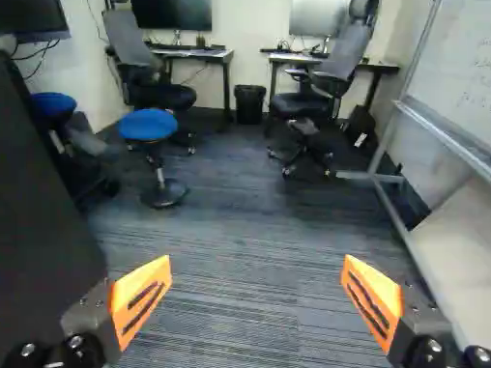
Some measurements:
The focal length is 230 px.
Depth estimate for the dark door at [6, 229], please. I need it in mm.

564 millimeters

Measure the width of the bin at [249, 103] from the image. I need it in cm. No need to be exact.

32 centimeters

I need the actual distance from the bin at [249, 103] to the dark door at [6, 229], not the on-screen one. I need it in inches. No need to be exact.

104 inches

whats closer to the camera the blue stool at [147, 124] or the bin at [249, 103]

The blue stool

